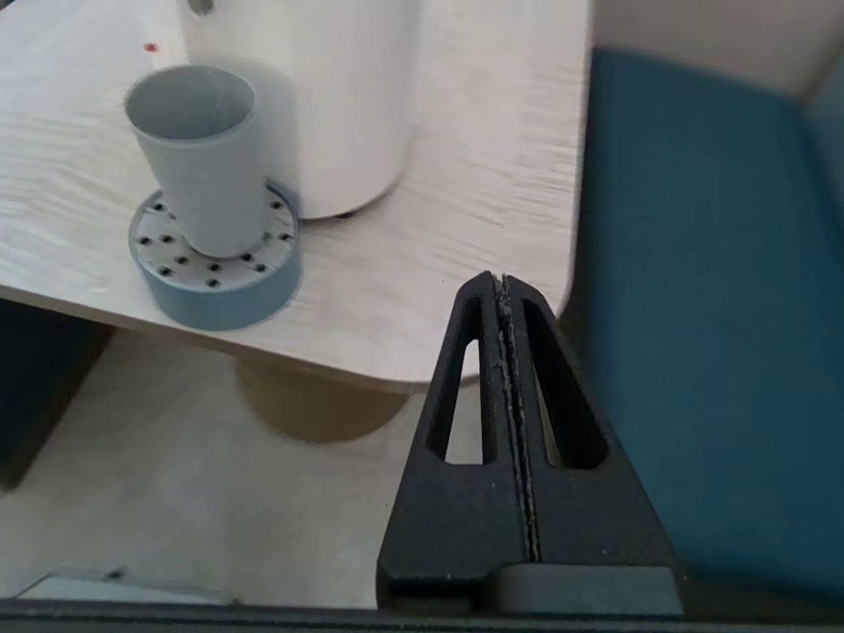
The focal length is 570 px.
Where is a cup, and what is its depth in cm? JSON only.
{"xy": [191, 102], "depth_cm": 37.1}
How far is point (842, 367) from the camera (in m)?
0.891
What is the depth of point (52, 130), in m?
0.526
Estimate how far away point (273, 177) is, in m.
0.455
